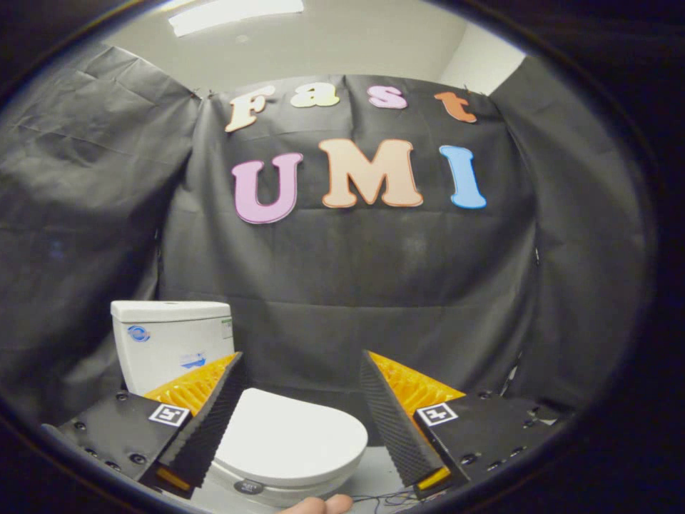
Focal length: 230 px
**the depth at pixel [208, 117]? Use a full sentence.**
The z-distance from the camera to pixel [208, 117] is 847 millimetres.

**Tell me the distance from the viewpoint to pixel [366, 123]. Use a full sentence.**
The estimated depth of pixel [366, 123] from the camera is 824 millimetres.

**What depth does the camera see pixel [270, 158] at? Use a full sentence.**
Pixel [270, 158] is at a depth of 828 millimetres.

